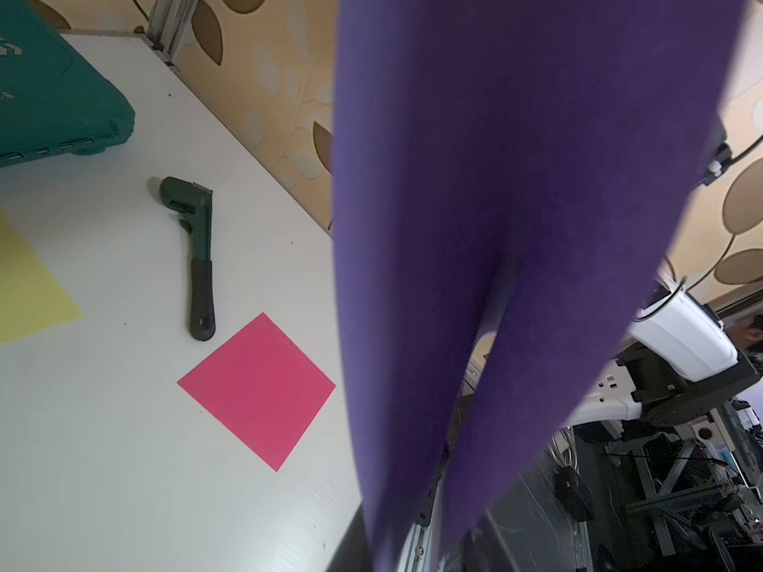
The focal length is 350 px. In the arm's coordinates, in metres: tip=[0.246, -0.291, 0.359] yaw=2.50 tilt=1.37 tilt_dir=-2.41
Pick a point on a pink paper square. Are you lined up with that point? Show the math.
Pink paper square: pixel (258, 391)
Going straight down, the gripper lands: below the image
Offset right in the image ≈ 0.028 m
Offset up in the image ≈ 0.227 m
Image right, in the arm's axes = (cos(yaw), sin(yaw)) = (cos(2.50), sin(2.50)) = (-0.801, 0.598)
Image up, in the arm's axes = (-sin(yaw), cos(yaw)) = (-0.598, -0.801)
Move = offset right × image right + offset up × image up = 0.028 × (-0.801, 0.598) + 0.227 × (-0.598, -0.801) = (-0.158, -0.165) m
Goal = tip + move = (0.246, -0.291) + (-0.158, -0.165) = (0.088, -0.456) m
Distance to move = √((-0.158)² + (-0.165)²) = 0.228 m
Lined up (within 0.02 m)? 0.228 ≥ 0.02, so no
